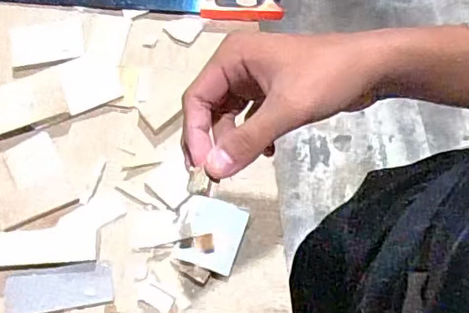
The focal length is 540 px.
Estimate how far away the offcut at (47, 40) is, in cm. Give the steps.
Endpoints: (10, 50), (84, 37)
True size ~ 10.4 cm
Size in pixels = sqrt((84 - 10)**2 + (50 - 37)**2) = 75 px
Depth = focal length * true size / size in pixels = 540 * 10.4 / 75 = 74.9 cm
